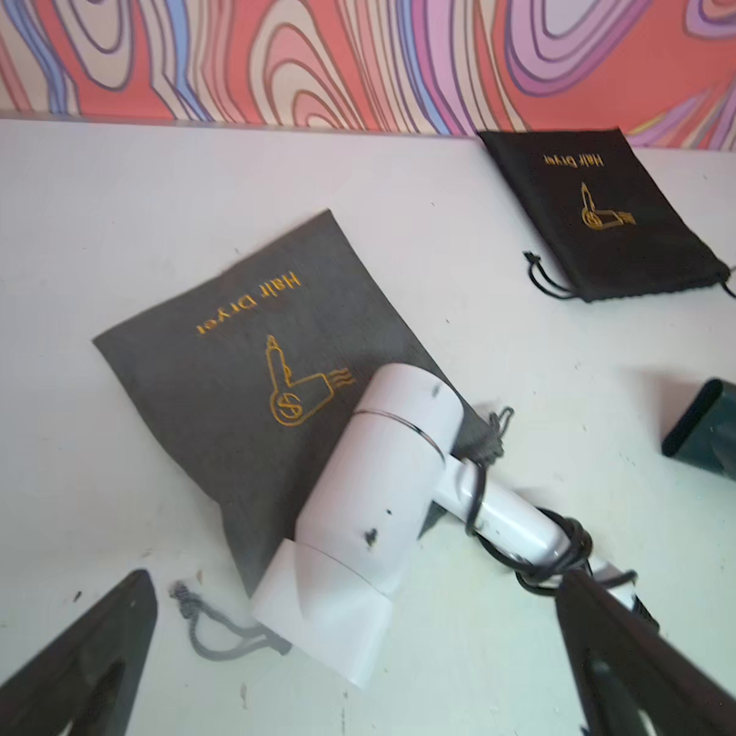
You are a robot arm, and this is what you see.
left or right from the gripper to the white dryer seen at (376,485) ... right
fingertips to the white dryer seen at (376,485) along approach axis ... 106 mm
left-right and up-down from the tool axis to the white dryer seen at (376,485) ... right: 12 mm, down: 67 mm
